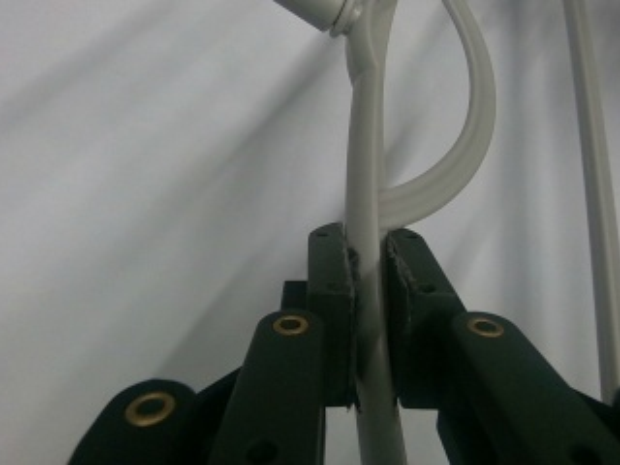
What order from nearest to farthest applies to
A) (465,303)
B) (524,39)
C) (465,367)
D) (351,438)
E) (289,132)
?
(465,367) < (351,438) < (465,303) < (289,132) < (524,39)

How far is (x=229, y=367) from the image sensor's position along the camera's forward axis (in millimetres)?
141

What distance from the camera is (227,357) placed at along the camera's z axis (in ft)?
0.466

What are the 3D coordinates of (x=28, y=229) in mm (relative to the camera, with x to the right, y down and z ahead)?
(-102, -1, 156)

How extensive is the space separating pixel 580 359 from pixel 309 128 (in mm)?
140

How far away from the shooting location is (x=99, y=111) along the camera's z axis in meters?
0.180

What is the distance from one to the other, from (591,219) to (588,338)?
0.053m

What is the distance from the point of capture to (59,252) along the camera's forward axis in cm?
15.3

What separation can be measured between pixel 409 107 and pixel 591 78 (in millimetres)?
105

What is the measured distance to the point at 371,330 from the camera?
0.276ft

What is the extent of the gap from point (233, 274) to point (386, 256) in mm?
81

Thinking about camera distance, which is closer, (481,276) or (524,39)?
(481,276)

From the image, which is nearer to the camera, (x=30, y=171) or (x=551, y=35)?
(x=30, y=171)

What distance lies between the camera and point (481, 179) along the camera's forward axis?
18.1cm

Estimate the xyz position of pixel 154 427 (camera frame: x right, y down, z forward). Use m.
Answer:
(-0.020, 0.025, 0.054)

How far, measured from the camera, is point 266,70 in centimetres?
19.8

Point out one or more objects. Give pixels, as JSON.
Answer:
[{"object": "hanger", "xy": [365, 175]}]

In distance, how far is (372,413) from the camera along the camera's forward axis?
0.258 ft
